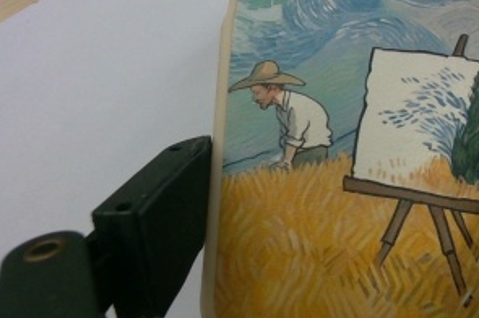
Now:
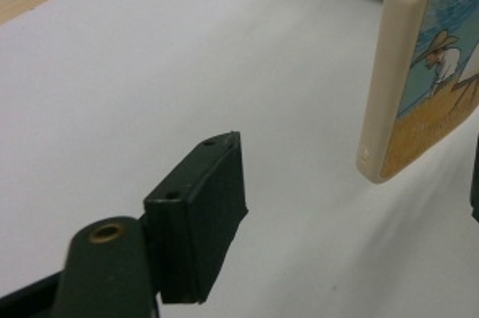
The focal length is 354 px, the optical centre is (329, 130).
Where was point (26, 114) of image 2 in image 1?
[31, 106]
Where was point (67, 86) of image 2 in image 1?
[69, 79]
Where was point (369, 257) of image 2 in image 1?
hidden
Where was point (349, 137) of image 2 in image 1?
hidden
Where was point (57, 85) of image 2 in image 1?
[60, 77]
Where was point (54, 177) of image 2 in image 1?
[57, 167]
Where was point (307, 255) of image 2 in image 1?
hidden
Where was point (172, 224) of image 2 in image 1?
on the gripper
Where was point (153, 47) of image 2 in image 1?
[150, 39]
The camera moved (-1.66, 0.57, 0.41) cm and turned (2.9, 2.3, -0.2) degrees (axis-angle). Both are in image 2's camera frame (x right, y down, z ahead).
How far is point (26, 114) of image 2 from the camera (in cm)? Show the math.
Match in image 1: (31, 106)
Lens distortion: small
With the camera's turn undone = (31, 106) rotated by (-2.9, -2.3, 0.2) degrees = (7, 122)
Disparity in x = 7 - 26 = -19 px
Pixels from centre = 7 - 329 = -322 px
Depth = (focal length * move right - pixels from centre * move ahead) / disparity = (354 * (-1.66) - (-322) * 0.41) / (-19) = (-587.64 - (-132.02)) / (-19) = -455.62 / (-19) = 24.0 cm
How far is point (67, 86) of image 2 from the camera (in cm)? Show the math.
Match in image 1: (69, 79)
Lens distortion: small
With the camera's turn undone = (69, 79) rotated by (-2.9, -2.3, 0.2) degrees = (48, 95)
Disparity in x = 48 - 67 = -19 px
Pixels from centre = 48 - 329 = -281 px
Depth = (focal length * move right - pixels from centre * move ahead) / disparity = (354 * (-1.66) - (-281) * 0.41) / (-19) = (-587.64 - (-115.21)) / (-19) = -472.43 / (-19) = 24.9 cm
